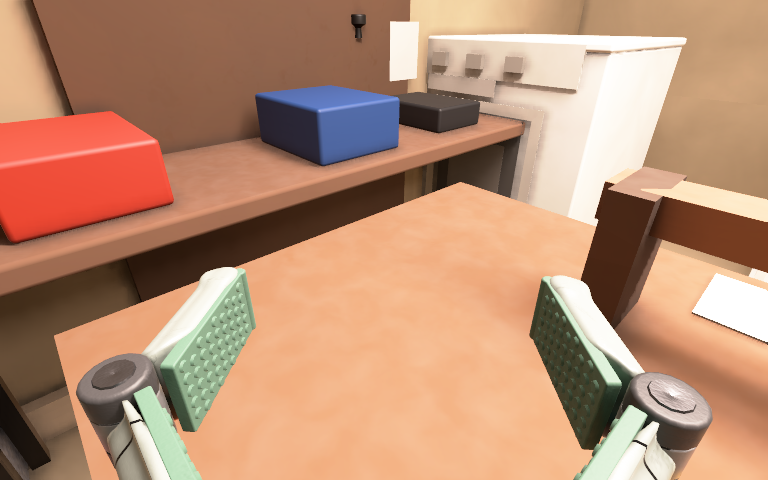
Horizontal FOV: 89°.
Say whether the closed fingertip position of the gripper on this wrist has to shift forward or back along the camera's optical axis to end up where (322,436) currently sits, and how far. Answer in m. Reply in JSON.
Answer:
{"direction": "forward", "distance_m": 0.185}

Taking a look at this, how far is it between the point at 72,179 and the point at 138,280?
1.886 feet

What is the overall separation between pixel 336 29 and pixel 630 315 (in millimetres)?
1211

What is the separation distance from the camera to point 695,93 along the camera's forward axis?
212.6 cm

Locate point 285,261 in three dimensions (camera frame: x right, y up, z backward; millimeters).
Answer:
(-139, -30, -554)

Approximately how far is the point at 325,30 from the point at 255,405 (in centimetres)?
122.1

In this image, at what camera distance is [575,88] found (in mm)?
1275

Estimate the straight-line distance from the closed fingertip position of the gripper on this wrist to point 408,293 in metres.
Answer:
0.359

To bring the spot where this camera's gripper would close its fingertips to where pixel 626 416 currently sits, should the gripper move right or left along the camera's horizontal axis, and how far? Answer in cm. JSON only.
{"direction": "right", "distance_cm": 4.7}

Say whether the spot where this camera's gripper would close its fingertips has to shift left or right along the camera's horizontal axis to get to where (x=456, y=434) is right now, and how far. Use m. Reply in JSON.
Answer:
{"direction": "right", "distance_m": 0.057}

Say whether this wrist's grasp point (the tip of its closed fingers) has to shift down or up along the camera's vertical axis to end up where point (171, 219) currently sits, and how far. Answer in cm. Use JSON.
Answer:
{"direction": "up", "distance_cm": 5.8}

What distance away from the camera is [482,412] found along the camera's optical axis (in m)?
0.340

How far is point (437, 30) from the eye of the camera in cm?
164.7

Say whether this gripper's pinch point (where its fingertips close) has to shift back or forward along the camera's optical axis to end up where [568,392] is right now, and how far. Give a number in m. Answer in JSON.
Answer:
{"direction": "back", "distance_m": 0.030}

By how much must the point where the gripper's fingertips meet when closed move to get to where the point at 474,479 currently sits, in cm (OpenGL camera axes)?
(6.4, -15.6, -15.6)

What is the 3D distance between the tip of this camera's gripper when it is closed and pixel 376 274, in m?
0.393

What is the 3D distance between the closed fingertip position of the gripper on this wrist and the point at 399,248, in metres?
0.454

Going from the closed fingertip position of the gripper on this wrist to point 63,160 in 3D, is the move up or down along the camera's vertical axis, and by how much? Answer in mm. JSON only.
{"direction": "up", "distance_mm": 148}

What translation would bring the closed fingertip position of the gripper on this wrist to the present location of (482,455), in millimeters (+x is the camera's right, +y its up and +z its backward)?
(74, -147, -172)

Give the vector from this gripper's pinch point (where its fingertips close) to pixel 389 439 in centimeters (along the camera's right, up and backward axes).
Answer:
(0.2, -14.0, -18.3)
